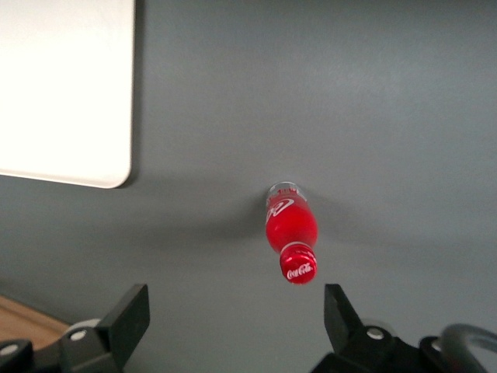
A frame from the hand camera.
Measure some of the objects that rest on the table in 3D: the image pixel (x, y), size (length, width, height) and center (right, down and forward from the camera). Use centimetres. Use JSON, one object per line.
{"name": "red Coca-Cola bottle", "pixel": [291, 227], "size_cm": [4.4, 3.8, 19.2], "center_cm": [4.0, 3.1, 30.9]}

